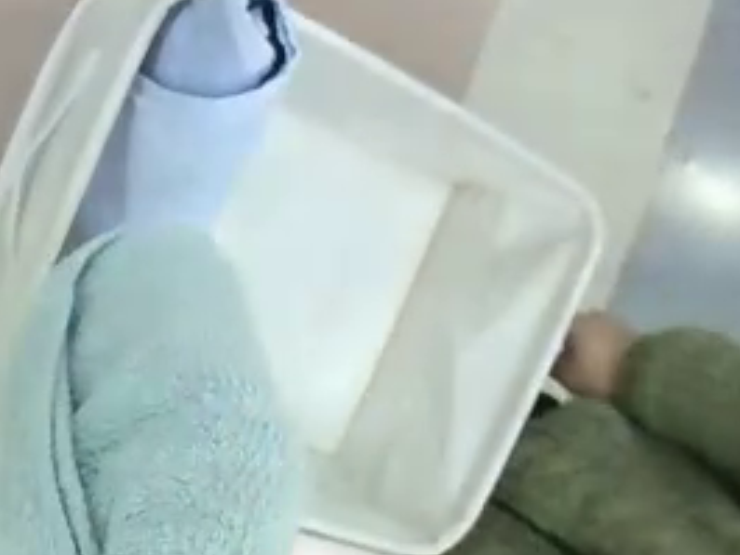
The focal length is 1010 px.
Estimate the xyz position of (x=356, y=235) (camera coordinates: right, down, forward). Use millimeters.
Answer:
(-8, -26, 633)

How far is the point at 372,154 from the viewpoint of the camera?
0.627 metres

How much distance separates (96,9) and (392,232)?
236 mm

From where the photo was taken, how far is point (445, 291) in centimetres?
62.9

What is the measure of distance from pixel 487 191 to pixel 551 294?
8.1cm

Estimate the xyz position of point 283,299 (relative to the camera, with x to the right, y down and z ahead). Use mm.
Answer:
(-52, 13, 617)

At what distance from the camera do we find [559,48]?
1.763 metres

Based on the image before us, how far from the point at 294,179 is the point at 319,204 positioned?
23mm

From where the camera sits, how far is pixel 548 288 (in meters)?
0.572

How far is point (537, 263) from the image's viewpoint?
580 mm

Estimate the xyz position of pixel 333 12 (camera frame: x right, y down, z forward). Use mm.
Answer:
(-18, -160, 601)

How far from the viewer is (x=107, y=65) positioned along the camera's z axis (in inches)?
16.96

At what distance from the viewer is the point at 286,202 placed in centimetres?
60.5

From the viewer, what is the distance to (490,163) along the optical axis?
546 millimetres

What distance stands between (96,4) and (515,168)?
236 millimetres

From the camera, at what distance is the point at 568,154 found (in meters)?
1.820

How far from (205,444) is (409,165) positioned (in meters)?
0.491
